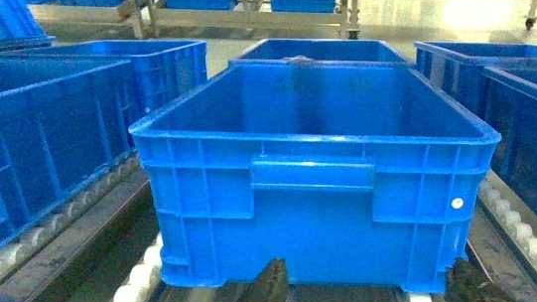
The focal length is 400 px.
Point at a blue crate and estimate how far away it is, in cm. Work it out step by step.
Position in the image: (355, 170)
Edge pixels: (146, 171), (481, 179)
Span in the image = √((481 - 146)² + (179 - 171)²) = 335 px
True span ≈ 29.2 cm
Depth = focal length × true span / span in the image = 400 × 29.2 / 335 = 34.9 cm
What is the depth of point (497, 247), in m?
0.443
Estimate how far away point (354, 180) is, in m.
0.329
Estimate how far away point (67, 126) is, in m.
0.572
